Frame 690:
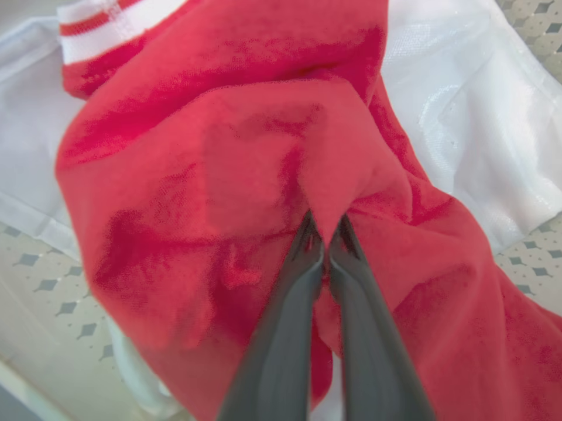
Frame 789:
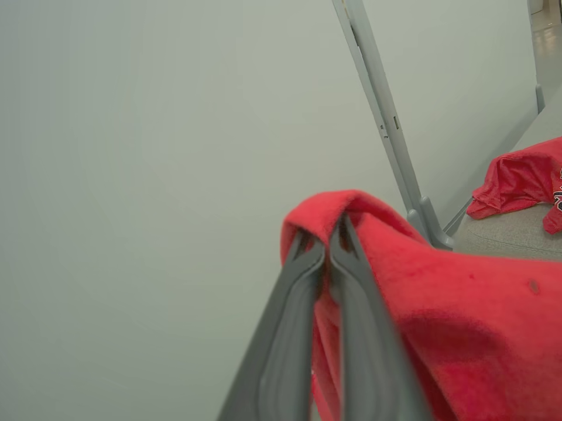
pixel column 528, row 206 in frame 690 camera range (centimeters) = 15.5
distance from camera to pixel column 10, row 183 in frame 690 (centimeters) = 11.5
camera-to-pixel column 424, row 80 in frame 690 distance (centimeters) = 17.1
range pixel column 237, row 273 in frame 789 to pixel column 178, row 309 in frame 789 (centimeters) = 11.5
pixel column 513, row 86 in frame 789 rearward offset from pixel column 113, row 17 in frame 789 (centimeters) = 60.1
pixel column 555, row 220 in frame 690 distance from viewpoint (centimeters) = 13.9
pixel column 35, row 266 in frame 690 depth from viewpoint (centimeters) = 12.2
